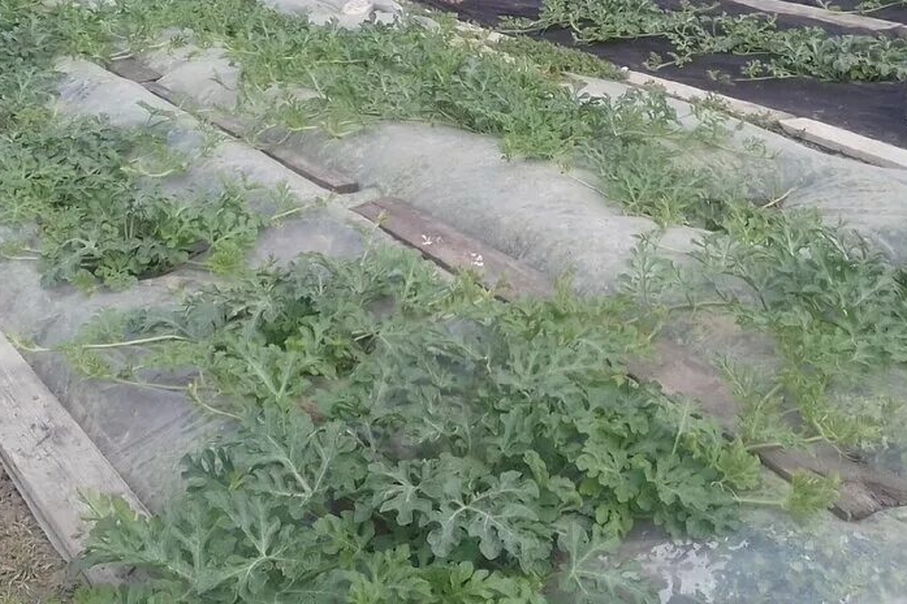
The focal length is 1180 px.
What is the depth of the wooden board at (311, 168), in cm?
408.2
